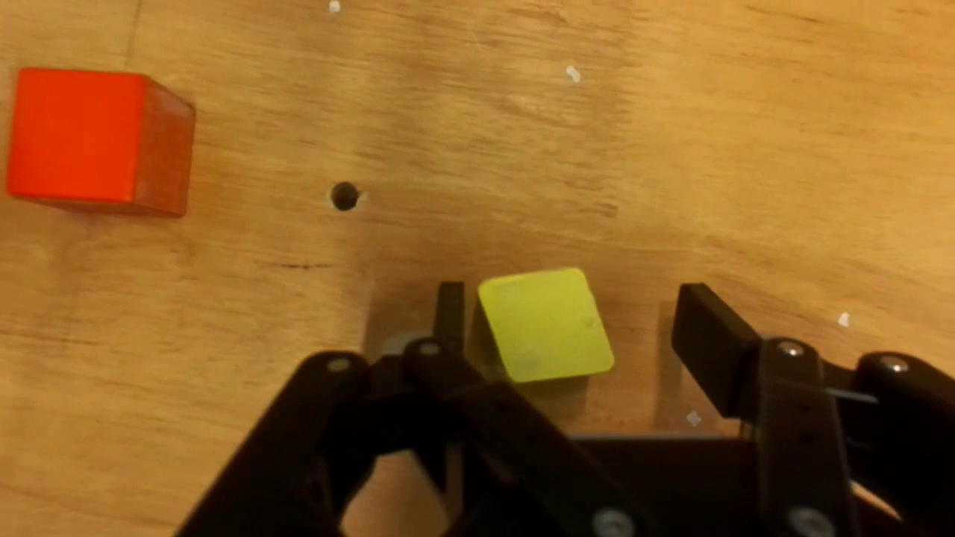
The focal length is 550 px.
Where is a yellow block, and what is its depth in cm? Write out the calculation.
Position in the image: (547, 325)
Opposite edges: (528, 273), (563, 378)
Apparent span = sqrt((563 - 528)^2 + (378 - 273)^2) = 111 px
Real span: about 3.7 cm
Distance = focal length * real span / apparent span = 550 * 3.7 / 111 = 18.3 cm
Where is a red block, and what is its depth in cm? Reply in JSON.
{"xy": [78, 139], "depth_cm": 17.2}
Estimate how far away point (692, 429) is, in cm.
19.8
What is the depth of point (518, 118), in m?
0.21
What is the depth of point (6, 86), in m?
0.21
